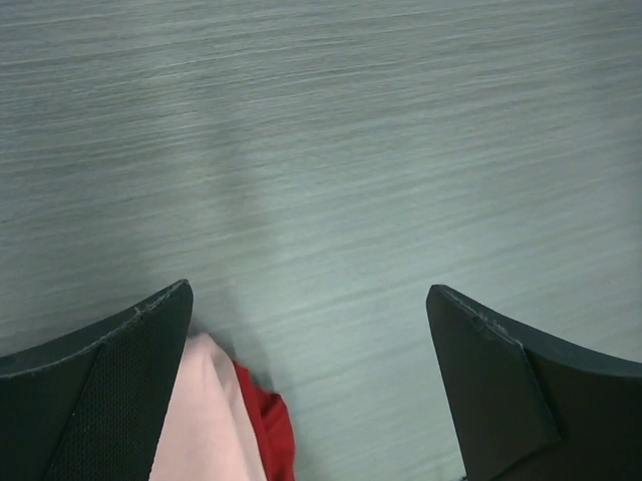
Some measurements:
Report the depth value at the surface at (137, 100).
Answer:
about 29.7 cm
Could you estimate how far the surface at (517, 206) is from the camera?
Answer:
about 39.4 cm
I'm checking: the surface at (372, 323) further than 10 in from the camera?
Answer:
yep
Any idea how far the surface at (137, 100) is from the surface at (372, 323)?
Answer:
about 27.2 cm
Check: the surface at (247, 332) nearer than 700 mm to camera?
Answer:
yep
